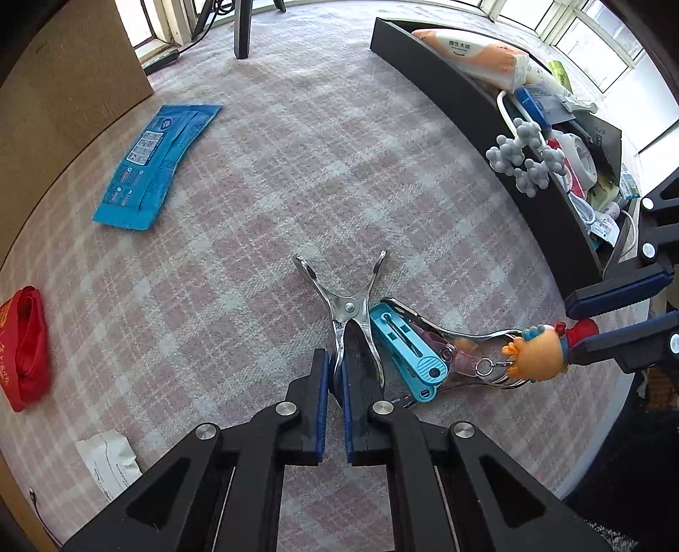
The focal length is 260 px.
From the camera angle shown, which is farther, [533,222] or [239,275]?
[533,222]

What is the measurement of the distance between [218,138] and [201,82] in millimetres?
102

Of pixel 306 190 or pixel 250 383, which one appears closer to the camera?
pixel 250 383

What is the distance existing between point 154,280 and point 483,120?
26.1cm

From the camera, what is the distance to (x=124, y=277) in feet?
0.422

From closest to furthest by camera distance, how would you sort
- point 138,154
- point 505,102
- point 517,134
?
point 517,134
point 138,154
point 505,102

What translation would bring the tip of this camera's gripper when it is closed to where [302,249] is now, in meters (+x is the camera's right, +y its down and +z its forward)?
(-0.018, -0.056, 0.012)

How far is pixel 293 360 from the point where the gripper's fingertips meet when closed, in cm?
2.2

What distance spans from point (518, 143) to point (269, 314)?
18.0cm

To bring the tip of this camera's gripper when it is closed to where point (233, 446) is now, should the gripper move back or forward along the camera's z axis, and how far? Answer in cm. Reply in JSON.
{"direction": "back", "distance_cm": 7.0}

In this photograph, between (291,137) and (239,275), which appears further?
(291,137)

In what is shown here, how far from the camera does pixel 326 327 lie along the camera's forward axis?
136 millimetres

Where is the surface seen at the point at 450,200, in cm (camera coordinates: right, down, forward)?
(7.9, -6.0, 15.9)

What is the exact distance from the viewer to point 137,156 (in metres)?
0.141

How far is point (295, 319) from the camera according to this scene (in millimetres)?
135

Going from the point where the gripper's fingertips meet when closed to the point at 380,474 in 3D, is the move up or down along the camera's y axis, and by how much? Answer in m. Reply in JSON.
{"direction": "down", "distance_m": 0.072}

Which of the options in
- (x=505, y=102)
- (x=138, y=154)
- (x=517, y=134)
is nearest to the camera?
(x=517, y=134)

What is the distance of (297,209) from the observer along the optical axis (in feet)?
0.484

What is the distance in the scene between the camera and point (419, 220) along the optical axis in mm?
154

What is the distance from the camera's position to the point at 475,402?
133mm

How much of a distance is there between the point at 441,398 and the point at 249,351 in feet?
0.364

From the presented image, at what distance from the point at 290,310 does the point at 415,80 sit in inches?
9.39

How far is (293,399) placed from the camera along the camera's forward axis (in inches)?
3.35

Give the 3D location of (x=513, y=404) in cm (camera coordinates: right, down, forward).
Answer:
(12.2, 8.0, 13.5)

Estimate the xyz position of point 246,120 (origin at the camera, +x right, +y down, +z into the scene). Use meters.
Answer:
(-0.068, -0.127, 0.160)

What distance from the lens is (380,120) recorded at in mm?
170
